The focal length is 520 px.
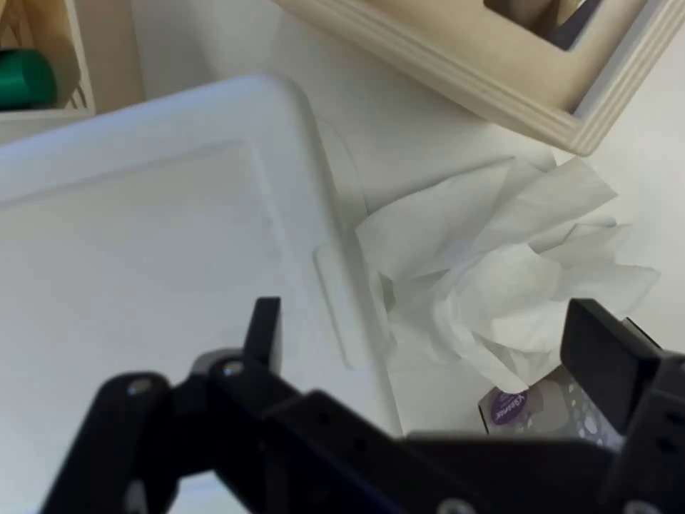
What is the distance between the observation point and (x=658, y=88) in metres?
0.30

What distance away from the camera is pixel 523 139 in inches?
12.41

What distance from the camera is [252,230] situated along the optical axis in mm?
213

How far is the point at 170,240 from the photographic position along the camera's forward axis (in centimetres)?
21.7

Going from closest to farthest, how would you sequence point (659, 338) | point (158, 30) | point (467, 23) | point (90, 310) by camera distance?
point (467, 23) < point (90, 310) < point (158, 30) < point (659, 338)

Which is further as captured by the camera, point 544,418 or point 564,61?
point 544,418

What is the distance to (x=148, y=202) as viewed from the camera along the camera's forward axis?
0.21m

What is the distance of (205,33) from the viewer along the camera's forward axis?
300 mm

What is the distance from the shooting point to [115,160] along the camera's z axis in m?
0.21

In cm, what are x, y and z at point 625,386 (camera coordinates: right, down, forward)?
(6.9, 3.2, 13.1)

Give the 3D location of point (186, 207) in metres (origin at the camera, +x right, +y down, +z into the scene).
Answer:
(-0.064, -0.020, 0.212)

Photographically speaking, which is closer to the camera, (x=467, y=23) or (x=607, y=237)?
(x=467, y=23)

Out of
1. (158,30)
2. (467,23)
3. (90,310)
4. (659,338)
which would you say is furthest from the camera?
(659,338)

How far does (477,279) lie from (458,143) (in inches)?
3.82

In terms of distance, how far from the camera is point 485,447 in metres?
0.09

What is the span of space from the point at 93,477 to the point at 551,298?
23.4 cm

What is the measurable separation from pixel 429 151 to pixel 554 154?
7.4 centimetres

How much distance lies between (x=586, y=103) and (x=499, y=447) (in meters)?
0.13

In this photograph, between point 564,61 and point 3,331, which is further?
point 3,331

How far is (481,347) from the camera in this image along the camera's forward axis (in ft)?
0.88

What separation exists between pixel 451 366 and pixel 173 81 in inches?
9.99

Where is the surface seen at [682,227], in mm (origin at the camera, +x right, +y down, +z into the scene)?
(204, -18, 323)

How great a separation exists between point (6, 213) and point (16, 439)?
122mm
